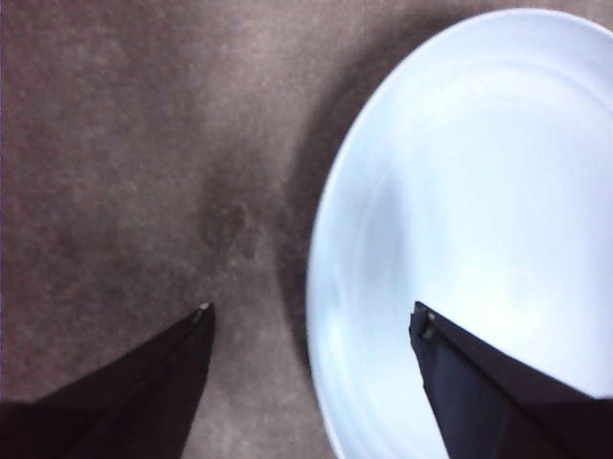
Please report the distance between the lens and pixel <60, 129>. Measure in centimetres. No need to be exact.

~13 cm

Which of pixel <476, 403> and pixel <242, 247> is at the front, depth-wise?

Pixel <476, 403>

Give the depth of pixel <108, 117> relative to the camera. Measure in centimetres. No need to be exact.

~13 cm

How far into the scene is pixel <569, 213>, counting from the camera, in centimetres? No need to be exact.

~19 cm

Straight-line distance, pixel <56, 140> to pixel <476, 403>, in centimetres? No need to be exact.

~13 cm

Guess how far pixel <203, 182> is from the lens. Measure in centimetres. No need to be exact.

~14 cm

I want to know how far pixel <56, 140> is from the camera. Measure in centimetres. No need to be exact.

~13 cm

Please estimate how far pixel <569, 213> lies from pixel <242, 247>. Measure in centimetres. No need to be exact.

~14 cm

